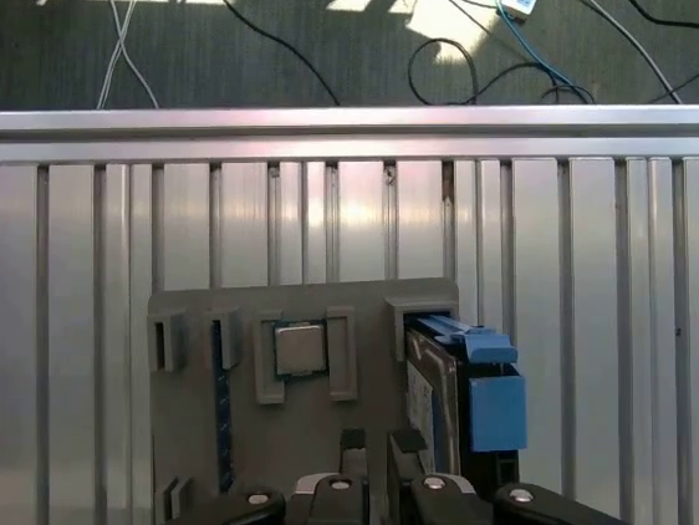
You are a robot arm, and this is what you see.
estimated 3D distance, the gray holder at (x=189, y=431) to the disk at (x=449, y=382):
211mm
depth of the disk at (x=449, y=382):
187mm
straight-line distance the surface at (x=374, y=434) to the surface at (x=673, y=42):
1348mm
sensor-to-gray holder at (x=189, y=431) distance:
326mm
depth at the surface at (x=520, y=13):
1193mm
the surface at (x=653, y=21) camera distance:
1205mm
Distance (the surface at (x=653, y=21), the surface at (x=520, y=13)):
333mm
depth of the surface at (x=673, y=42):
1206mm
